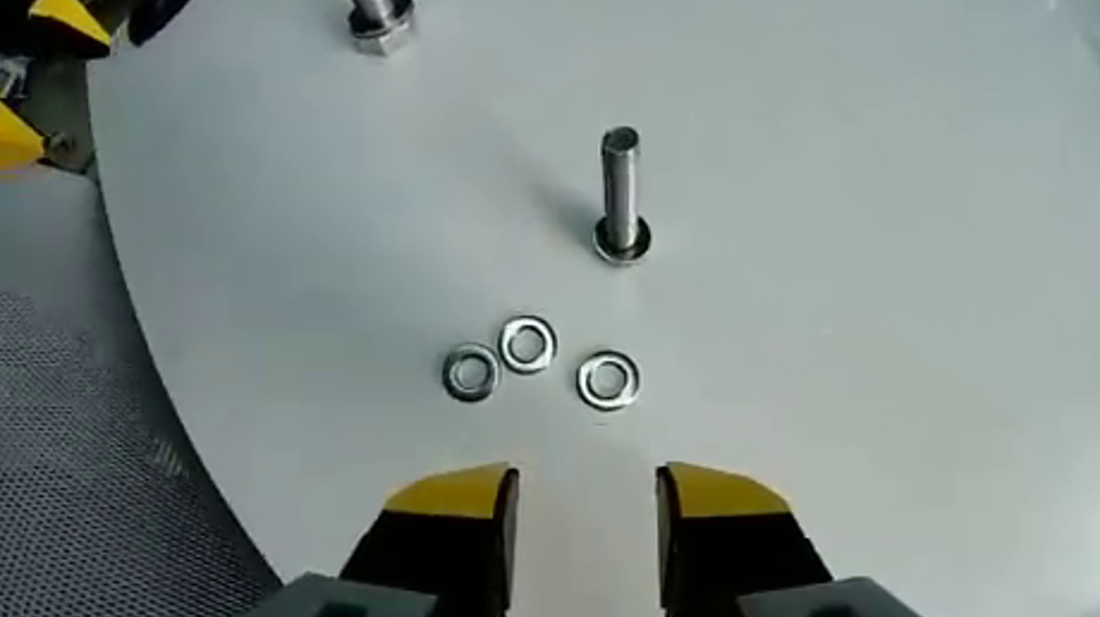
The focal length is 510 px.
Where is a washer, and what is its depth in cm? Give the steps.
Location: (596, 359)
Opposite edges: (577, 381), (639, 381)
Size in the image = 639 − 577 = 62 px
Physical size ≈ 1.9 cm
Depth = focal length × physical size / size in the image = 510 × 1.9 / 62 = 15.6 cm
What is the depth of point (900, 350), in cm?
14.6
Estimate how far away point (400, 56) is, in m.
0.232
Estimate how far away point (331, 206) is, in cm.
19.5
